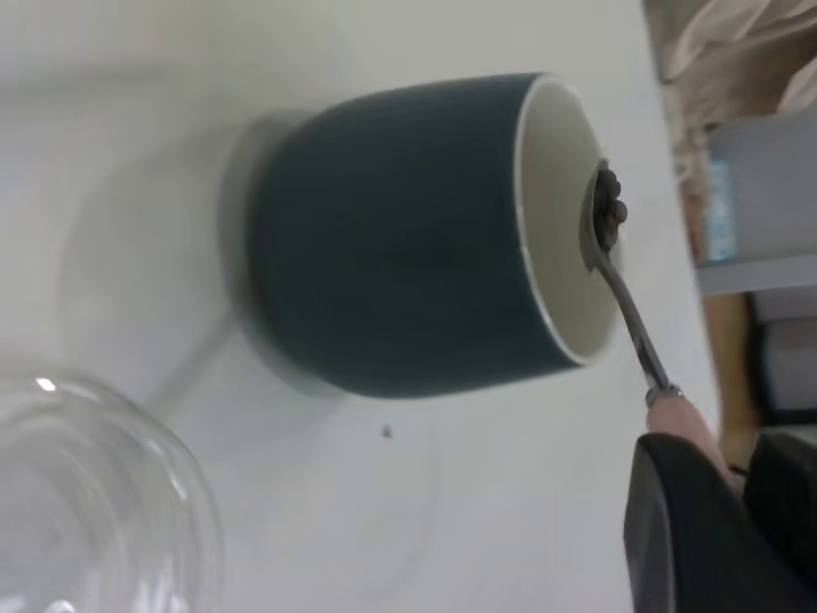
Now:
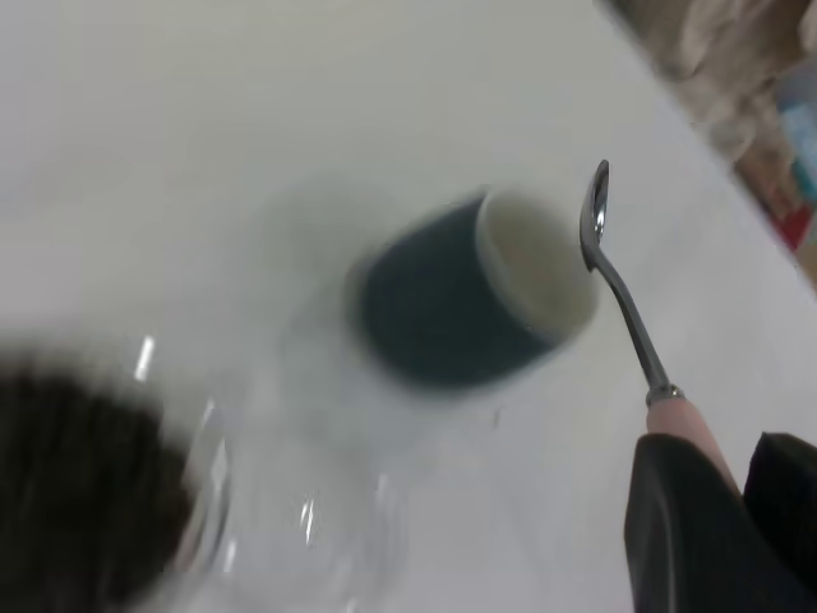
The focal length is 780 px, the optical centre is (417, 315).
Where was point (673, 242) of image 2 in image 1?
[621, 252]
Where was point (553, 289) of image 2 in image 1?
[571, 269]
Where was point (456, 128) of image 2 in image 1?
out of view
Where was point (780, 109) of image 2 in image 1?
[712, 158]
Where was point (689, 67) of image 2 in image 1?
[671, 72]
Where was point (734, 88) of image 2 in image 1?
[691, 116]
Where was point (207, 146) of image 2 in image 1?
out of view
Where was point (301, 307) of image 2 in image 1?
[157, 144]
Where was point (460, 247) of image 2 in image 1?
[468, 145]
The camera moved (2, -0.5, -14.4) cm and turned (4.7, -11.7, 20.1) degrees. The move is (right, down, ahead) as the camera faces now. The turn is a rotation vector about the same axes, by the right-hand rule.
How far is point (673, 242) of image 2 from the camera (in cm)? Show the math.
Same point in image 1: (621, 252)
Lens distortion: small
Corrected for the turn = (621, 252) rotated by (-4.7, 11.7, -20.1) degrees = (772, 213)
Disparity in x = 772 - 673 = 99 px
Pixels from centre = 772 - 417 = 355 px
Depth = (focal length × move right - pixels from centre × move ahead) / disparity = (780 × 2 - 355 × (-14.4)) / 99 = (1560 - (-5112)) / 99 = 6672 / 99 = 67.4 cm
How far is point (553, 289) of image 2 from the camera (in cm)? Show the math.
Same point in image 1: (571, 269)
Lens distortion: small
Corrected for the turn = (571, 269) rotated by (-4.7, 11.7, -20.1) degrees = (726, 249)
Disparity in x = 726 - 553 = 173 px
Pixels from centre = 726 - 417 = 309 px
Depth = (focal length × move right - pixels from centre × move ahead) / disparity = (780 × 2 - 309 × (-14.4)) / 173 = (1560 - (-4449.6)) / 173 = 6009.6 / 173 = 34.7 cm
